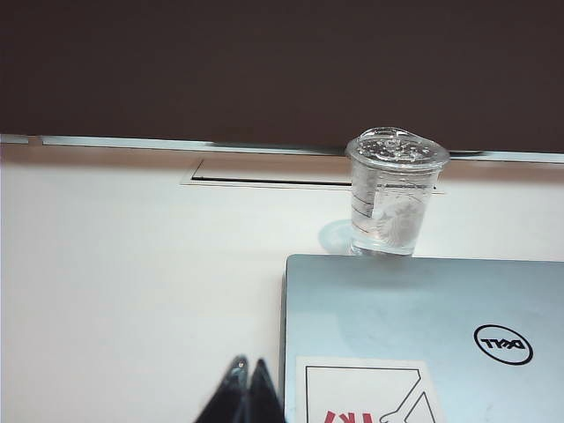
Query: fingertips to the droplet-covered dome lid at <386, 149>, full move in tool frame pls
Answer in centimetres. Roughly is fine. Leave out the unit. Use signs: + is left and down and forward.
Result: (-10, 5, 29)
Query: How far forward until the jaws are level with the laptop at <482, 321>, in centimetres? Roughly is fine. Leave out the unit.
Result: 18
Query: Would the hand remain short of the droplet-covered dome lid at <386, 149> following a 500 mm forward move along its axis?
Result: No
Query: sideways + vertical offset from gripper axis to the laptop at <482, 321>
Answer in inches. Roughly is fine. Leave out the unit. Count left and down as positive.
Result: (-6, 6)
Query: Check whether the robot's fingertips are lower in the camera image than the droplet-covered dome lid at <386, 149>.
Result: Yes
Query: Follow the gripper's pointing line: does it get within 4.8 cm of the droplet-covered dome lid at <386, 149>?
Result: No
